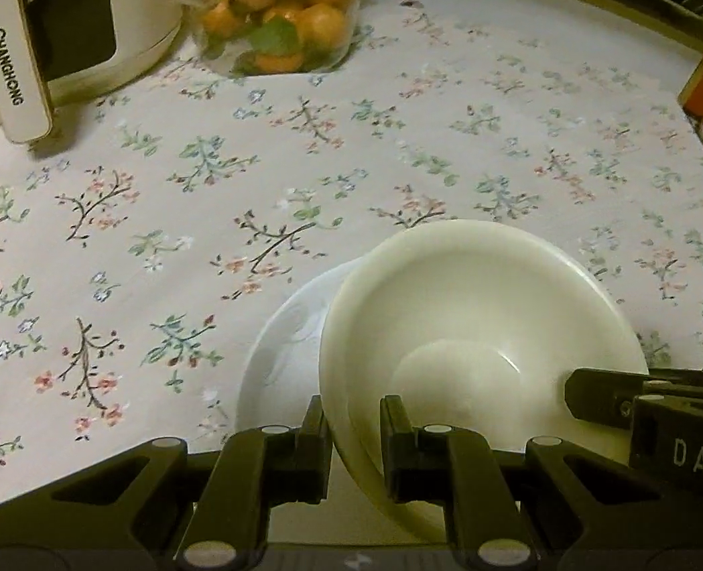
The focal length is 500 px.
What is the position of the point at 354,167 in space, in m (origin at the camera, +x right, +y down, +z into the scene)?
(0.002, -0.078, 0.323)

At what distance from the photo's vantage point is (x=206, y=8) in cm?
30.6

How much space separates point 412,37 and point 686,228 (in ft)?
1.022

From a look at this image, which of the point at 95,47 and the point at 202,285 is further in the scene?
the point at 95,47

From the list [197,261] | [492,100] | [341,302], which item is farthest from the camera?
[492,100]

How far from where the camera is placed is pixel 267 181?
0.303 metres

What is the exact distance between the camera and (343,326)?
152mm

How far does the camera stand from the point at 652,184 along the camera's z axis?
0.389m

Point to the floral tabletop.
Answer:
(293, 158)

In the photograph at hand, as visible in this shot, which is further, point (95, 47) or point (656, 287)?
point (656, 287)

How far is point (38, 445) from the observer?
7.74 inches

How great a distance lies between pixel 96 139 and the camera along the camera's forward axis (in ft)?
0.985

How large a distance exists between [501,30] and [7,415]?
0.561m

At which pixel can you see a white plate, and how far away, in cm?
(280,359), 20.8 cm

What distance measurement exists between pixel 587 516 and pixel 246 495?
0.054m

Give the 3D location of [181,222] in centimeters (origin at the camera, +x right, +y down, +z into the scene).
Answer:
(-9.9, -3.7, 27.7)

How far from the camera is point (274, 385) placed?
20.4 cm

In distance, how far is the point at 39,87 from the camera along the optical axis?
23.9cm

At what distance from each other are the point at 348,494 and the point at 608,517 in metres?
0.153
